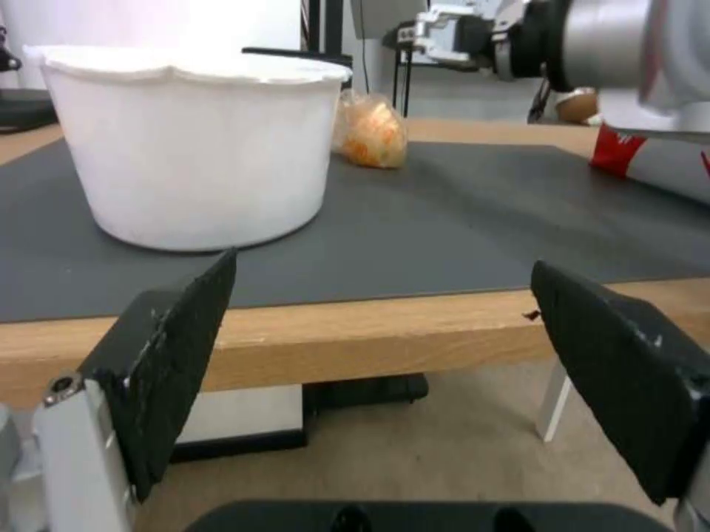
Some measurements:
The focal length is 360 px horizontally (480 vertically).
Operator: What's the depth to pixel (x=271, y=88) (cm)? Leave out the unit.
Robot: 23.8
Operator: From the camera's point of view, is pixel (x=531, y=232) more than 70 cm away? Return a boolean.
Robot: false
Operator: Estimate the extra distance from the camera to pixel (x=501, y=106) compared with pixel (x=335, y=390). Use cm. Leave out the unit.
Robot: 189.2
